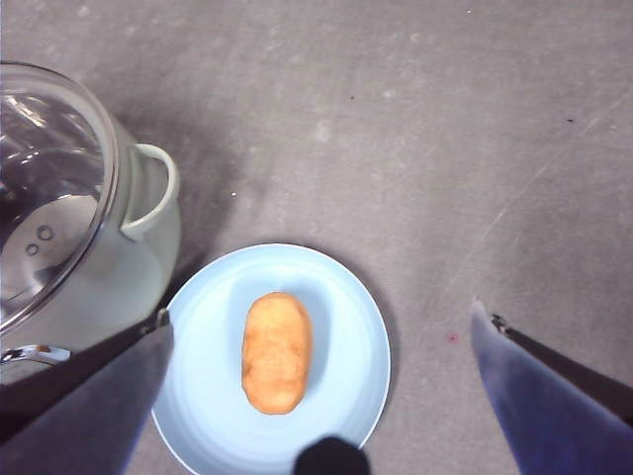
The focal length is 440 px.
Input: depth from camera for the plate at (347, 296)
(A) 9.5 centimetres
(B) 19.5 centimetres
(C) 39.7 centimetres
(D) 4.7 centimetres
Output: (C) 39.7 centimetres
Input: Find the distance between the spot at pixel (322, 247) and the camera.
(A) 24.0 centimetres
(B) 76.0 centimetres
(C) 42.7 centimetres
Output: (C) 42.7 centimetres
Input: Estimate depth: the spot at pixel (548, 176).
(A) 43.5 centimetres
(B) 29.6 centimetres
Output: (A) 43.5 centimetres
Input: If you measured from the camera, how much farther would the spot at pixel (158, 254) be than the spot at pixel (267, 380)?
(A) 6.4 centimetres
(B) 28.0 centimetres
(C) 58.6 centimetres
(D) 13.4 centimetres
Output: (B) 28.0 centimetres
